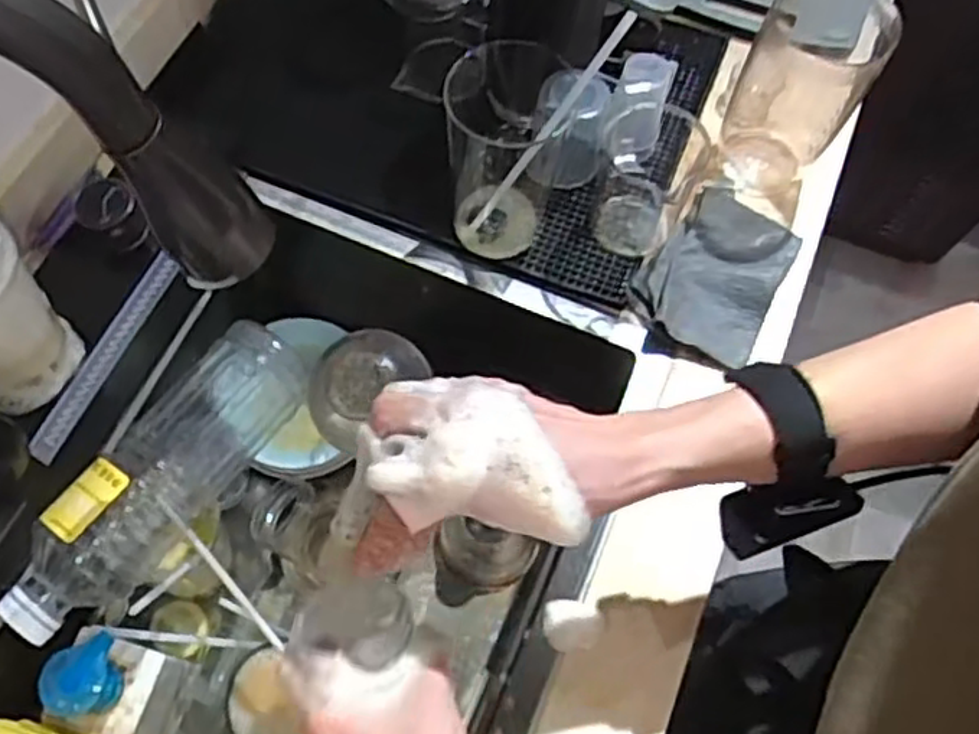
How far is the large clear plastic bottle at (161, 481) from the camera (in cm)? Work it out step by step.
Opposite edges: (9, 630), (294, 349)
Real span ≈ 28.1 cm
Span in the image = √((294 - 9)² + (630 - 349)²) = 400 px
Focal length ≈ 860 px
Distance from the camera = focal length × real span / span in the image = 860 × 28.1 / 400 = 60.4 cm
